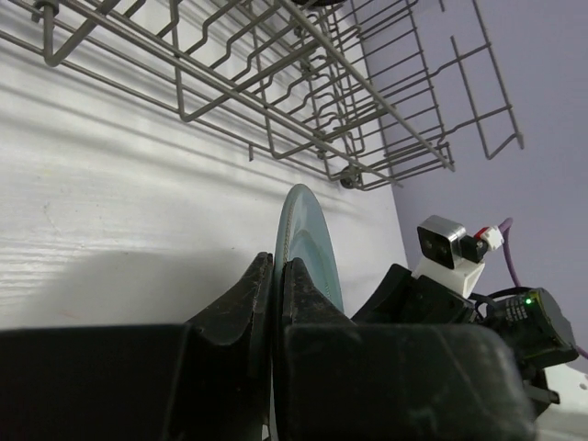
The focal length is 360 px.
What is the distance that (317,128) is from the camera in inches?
19.05

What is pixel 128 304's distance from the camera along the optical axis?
237 mm

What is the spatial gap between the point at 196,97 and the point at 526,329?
0.374 m

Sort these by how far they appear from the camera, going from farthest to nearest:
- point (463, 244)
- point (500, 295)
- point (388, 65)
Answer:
point (388, 65)
point (500, 295)
point (463, 244)

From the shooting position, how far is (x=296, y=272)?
0.405 ft

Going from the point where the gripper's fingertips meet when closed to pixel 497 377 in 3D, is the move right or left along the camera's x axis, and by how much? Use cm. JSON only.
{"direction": "right", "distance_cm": 2.3}

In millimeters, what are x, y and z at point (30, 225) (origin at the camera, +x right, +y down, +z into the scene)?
(-150, 0, 201)

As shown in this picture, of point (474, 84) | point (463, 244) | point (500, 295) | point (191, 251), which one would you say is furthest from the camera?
point (474, 84)

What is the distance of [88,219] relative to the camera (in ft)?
0.750

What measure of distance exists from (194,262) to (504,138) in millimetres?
701

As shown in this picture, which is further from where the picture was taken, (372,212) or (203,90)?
(372,212)

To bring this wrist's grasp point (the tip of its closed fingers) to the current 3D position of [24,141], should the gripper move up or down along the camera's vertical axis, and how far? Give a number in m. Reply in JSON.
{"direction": "up", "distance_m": 0.066}

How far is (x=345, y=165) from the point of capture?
0.575 metres

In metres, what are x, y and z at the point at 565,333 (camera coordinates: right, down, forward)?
(0.252, 0.101, 0.333)

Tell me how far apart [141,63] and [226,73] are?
0.344 ft

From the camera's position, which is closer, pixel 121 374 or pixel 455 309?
pixel 121 374

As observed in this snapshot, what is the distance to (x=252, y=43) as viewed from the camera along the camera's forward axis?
0.425 m

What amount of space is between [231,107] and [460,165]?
0.578 metres

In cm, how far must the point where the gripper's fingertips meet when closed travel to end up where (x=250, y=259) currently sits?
20.4

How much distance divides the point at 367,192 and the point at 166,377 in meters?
0.636

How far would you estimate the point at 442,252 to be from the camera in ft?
1.096

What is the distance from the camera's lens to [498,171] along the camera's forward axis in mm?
730

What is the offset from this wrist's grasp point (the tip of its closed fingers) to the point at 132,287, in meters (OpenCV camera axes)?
(-0.105, 0.026, 0.093)

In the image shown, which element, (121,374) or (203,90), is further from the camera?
(203,90)

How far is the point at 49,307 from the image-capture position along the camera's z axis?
198mm

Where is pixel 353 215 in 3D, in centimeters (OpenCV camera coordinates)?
(9.1, -1.6, 57.8)
